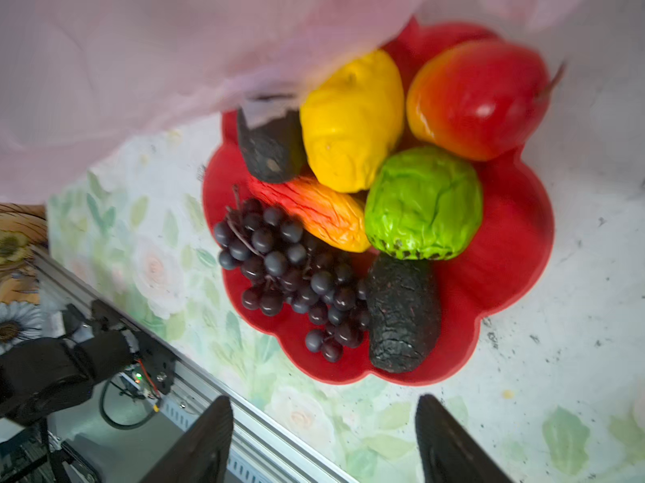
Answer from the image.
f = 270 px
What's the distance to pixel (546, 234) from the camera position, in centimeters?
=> 14.4 centimeters
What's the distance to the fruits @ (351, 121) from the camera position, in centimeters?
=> 15.7 centimeters
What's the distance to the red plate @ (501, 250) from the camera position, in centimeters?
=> 16.6 centimeters
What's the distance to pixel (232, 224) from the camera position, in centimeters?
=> 21.0 centimeters
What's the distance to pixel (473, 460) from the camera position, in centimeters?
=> 6.0 centimeters
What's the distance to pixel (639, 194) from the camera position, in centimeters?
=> 16.3 centimeters
